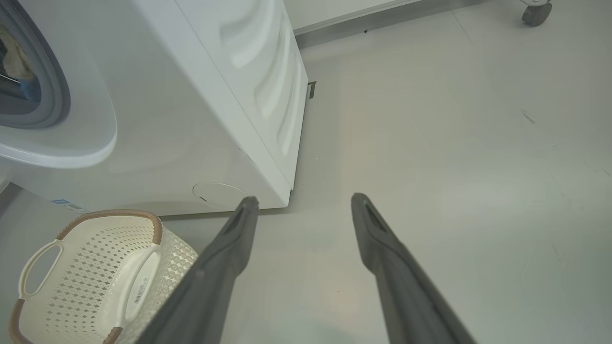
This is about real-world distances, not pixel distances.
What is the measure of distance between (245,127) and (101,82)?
0.545 feet

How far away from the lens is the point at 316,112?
0.634 meters

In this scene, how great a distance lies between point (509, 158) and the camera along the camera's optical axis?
1.350ft

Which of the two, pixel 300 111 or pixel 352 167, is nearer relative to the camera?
pixel 352 167

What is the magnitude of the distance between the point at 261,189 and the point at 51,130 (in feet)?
1.120

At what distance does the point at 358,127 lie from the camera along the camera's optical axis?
55.4 cm

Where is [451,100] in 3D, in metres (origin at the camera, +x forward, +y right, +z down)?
(0.525, 0.331, -0.160)

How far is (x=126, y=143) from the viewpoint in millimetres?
324

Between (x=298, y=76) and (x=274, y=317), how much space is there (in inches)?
21.24

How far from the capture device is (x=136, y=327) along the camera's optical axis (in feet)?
0.999

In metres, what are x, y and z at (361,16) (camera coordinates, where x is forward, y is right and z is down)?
(0.757, 0.183, -0.508)

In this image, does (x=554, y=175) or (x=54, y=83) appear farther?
(x=554, y=175)

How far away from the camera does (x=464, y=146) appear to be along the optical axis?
45.1 centimetres

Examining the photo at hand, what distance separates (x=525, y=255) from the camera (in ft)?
1.048

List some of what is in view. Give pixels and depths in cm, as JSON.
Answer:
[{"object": "basket", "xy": [85, 267], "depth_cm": 47.2}, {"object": "white washing machine", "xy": [191, 96], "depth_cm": 25.0}, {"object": "castor wheel", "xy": [535, 12], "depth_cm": 56.3}]

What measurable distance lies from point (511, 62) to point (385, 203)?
48.1 cm

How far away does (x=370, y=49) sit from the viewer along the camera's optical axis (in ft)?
2.412

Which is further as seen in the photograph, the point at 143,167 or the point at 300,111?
the point at 300,111
